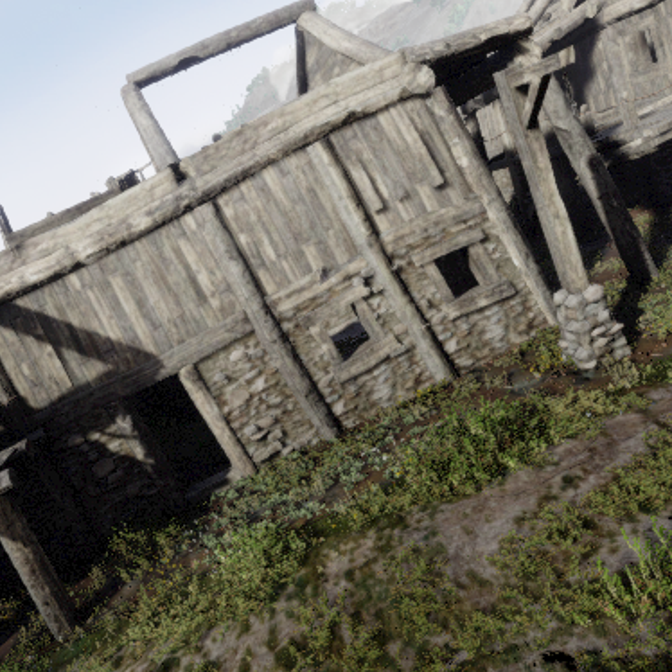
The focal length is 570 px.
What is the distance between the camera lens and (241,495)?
33.9ft

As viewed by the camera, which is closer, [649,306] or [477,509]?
[477,509]

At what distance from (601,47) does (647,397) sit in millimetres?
12780

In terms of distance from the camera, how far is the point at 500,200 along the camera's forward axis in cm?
1138

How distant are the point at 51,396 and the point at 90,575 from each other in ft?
10.7

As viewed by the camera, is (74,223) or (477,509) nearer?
(477,509)

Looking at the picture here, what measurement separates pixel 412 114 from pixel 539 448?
6.46 meters

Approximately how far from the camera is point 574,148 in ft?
38.5

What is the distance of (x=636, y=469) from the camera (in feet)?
23.0

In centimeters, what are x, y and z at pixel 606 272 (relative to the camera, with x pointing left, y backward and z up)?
(-588, -1378, 141)

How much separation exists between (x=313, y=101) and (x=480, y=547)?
7.93 m

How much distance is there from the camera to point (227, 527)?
31.1ft

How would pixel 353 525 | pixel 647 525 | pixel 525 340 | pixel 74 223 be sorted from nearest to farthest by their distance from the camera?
pixel 647 525
pixel 353 525
pixel 74 223
pixel 525 340

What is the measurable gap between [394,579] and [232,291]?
5.85 metres

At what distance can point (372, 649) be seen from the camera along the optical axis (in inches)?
232

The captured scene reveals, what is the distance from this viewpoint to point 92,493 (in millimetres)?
10256

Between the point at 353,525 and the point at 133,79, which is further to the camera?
the point at 133,79

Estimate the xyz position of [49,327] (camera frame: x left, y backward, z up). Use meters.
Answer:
(5.23, -9.85, 0.15)

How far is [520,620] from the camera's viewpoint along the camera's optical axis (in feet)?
18.3

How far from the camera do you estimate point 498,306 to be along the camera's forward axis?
11688 mm

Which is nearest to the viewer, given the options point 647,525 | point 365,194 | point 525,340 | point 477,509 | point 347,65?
point 647,525

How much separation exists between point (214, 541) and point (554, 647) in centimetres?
545

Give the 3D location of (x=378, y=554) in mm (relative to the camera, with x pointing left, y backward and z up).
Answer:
(-479, -7182, -2692)
